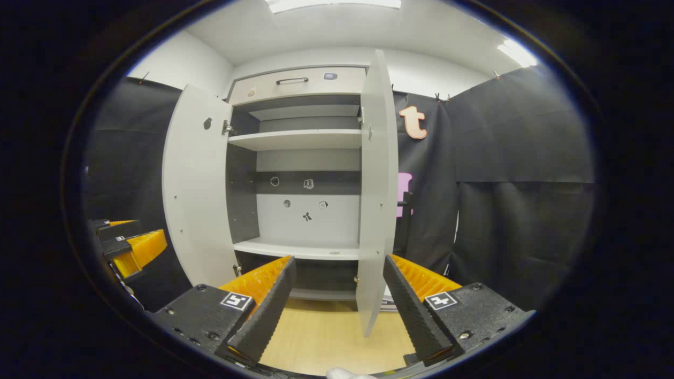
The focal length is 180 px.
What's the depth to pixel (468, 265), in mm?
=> Depth: 823 mm.
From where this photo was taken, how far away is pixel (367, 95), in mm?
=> That's 383 mm.
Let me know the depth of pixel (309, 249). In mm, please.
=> About 648 mm from the camera.
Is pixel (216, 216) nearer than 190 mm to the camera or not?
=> no
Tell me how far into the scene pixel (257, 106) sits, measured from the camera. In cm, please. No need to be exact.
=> Depth: 54 cm.
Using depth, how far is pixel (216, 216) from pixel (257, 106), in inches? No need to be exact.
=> Straight line: 19 in.
